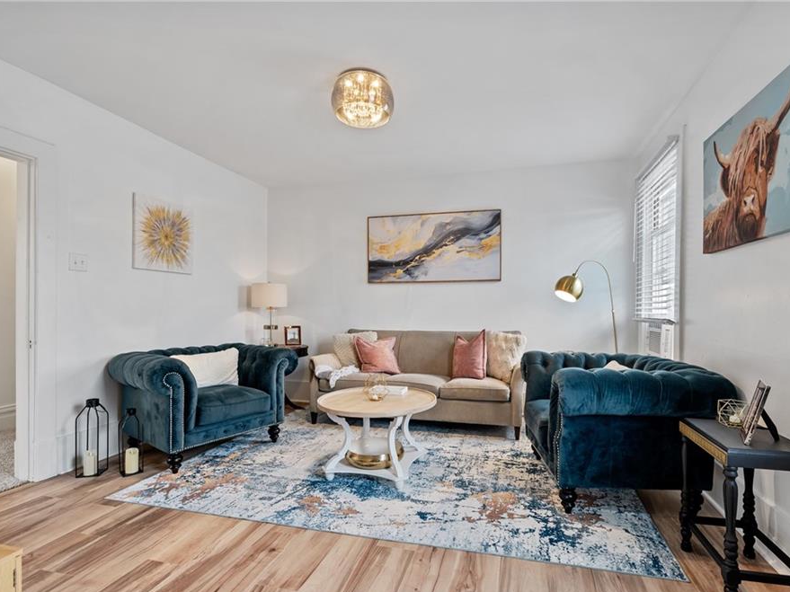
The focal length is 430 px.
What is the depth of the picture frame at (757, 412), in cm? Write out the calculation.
Endpoints: (768, 384), (743, 443)
Real span ≈ 23.9 cm
Span in the image = √((768 - 743)² + (443 - 384)²) = 64 px
Distance from the camera = focal length · real span / span in the image = 430 · 23.9 / 64 = 160.6 cm
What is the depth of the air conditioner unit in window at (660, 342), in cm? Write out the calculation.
Endpoints: (638, 340), (676, 340)
Real span ≈ 31.1 cm
Span in the image = 676 - 638 = 38 px
Distance from the camera = focal length · real span / span in the image = 430 · 31.1 / 38 = 351.9 cm
